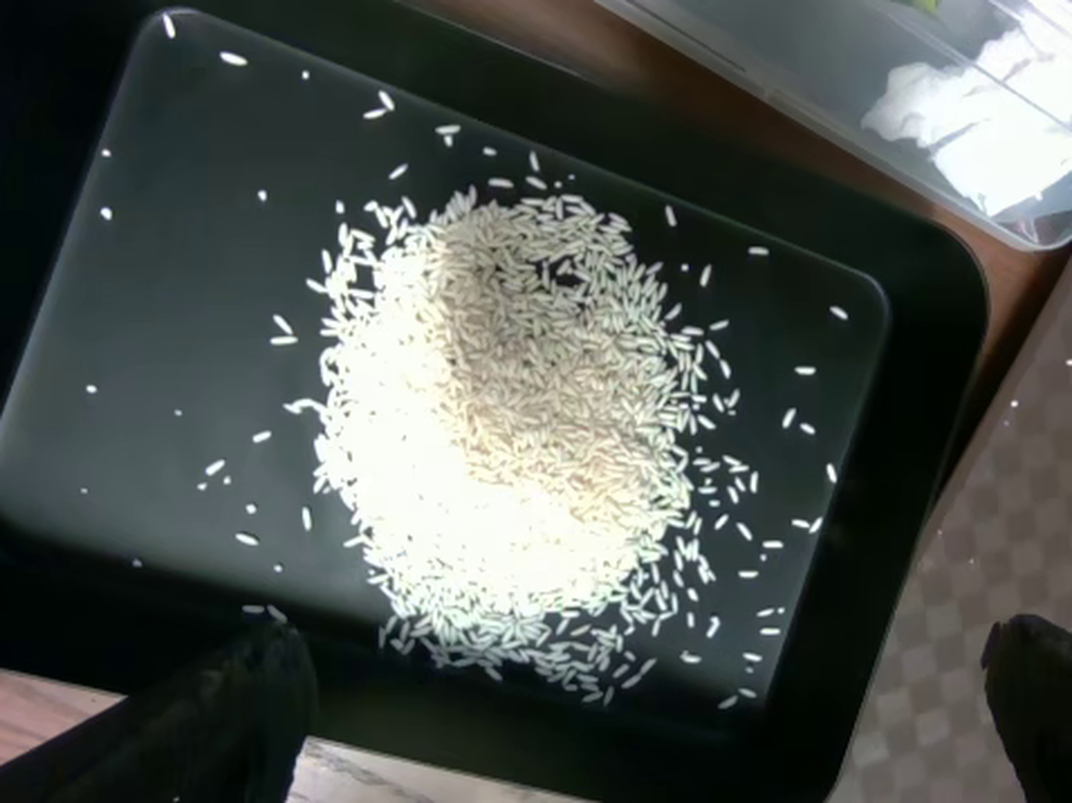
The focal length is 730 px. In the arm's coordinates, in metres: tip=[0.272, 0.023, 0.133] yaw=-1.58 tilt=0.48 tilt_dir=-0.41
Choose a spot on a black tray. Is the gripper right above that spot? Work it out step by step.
Black tray: pixel (19, 620)
Going straight down, the gripper lands at: (553, 498)
Offset right in the image ≈ -0.144 m
Offset up in the image ≈ -0.028 m
Image right, in the arm's axes = (cos(yaw), sin(yaw)) = (cos(-1.58), sin(-1.58)) = (-0.009, -1.000)
Image up, in the arm's axes = (-sin(yaw), cos(yaw)) = (1.000, -0.009)
Move = offset right × image right + offset up × image up = -0.144 × (-0.009, -1.000) + (-0.028) × (1.000, -0.009) = (-0.027, 0.144) m
Target = tip + move = (0.272, 0.023) + (-0.027, 0.144) = (0.245, 0.167) m
Distance to move = √((-0.027)² + 0.144²) = 0.147 m
Lined up (within 0.02 m)? 0.147 ≥ 0.02, so no
